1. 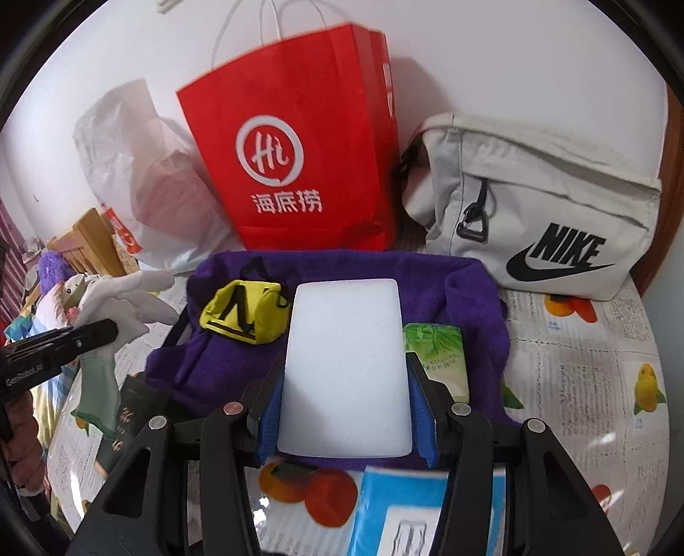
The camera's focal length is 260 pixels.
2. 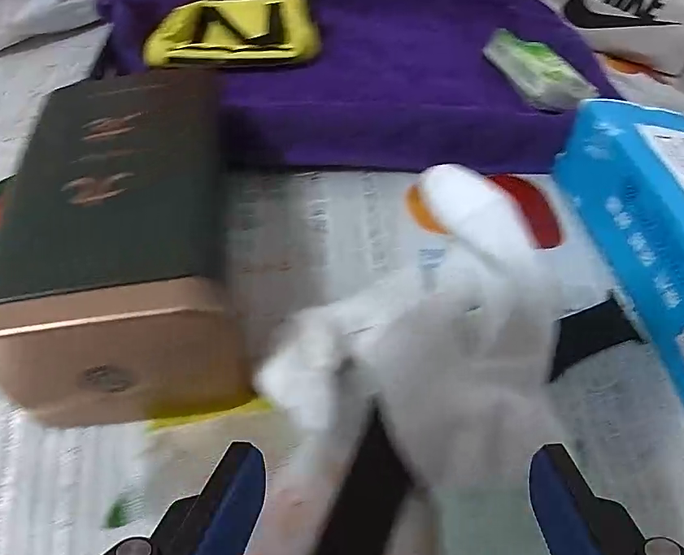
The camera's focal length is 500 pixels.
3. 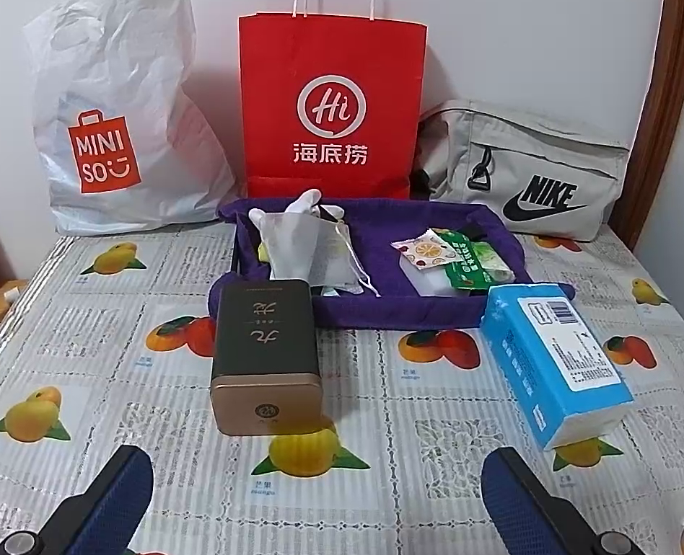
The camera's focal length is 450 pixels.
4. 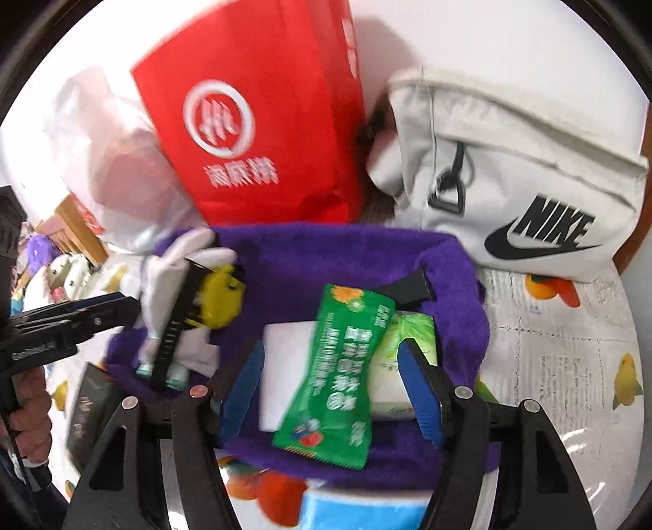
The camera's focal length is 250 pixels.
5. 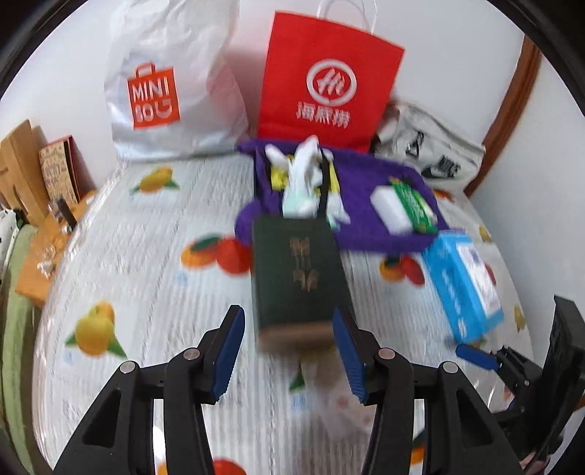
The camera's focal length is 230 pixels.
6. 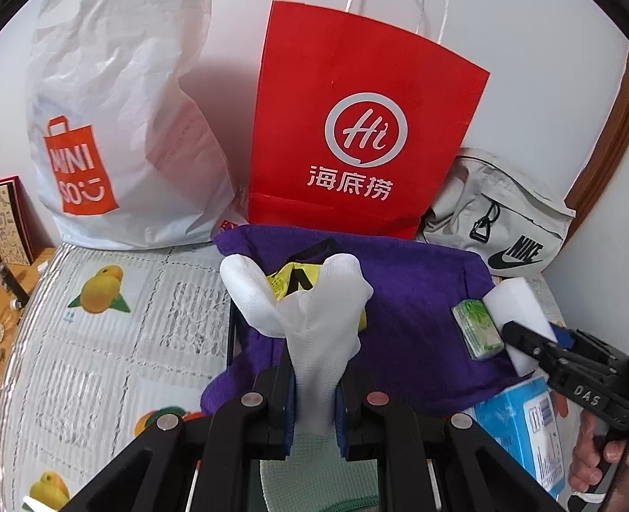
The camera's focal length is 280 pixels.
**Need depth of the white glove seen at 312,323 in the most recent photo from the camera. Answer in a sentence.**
It's roughly 100 millimeters from the lens.

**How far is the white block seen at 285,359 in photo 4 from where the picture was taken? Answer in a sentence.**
The white block seen at 285,359 in photo 4 sits about 166 millimeters away.

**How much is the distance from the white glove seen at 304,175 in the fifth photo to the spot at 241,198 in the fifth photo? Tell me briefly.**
Estimated: 94 millimeters.

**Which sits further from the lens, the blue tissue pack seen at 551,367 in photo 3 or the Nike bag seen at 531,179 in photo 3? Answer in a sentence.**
The Nike bag lies farther out.

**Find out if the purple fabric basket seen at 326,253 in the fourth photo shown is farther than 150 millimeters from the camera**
Yep

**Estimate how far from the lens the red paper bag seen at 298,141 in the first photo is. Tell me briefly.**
Estimated at 228 millimeters.

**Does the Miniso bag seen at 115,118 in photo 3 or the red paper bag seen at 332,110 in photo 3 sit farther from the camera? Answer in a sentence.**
The red paper bag, it's more distant.

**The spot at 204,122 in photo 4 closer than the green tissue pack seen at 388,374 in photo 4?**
Nope

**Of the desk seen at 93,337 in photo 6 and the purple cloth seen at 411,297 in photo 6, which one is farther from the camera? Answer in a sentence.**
I think the purple cloth.

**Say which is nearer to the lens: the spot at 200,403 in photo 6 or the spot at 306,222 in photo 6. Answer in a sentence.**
The spot at 200,403 in photo 6 is nearer the lens.

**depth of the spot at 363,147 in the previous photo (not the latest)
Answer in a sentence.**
The camera is 402 millimeters from the spot at 363,147 in the previous photo (not the latest).

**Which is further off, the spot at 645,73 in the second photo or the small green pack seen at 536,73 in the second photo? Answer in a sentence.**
The spot at 645,73 in the second photo is further away.

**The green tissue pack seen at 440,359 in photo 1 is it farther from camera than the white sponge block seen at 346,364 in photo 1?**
Yep

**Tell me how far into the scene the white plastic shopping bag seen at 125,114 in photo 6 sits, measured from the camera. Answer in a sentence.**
The white plastic shopping bag seen at 125,114 in photo 6 sits about 148 millimeters away.

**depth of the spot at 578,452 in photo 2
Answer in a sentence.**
It's roughly 168 millimeters from the lens.

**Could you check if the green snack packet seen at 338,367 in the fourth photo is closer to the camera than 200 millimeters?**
Yep

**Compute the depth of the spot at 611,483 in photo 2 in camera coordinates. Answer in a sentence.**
I'd estimate 160 millimeters.

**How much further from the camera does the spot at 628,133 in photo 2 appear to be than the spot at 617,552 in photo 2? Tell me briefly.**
by 144 millimeters

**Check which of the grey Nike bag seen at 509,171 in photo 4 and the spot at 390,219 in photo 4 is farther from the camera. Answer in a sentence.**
The spot at 390,219 in photo 4, it's more distant.

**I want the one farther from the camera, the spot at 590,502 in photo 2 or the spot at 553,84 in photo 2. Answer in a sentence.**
It would be the spot at 553,84 in photo 2.

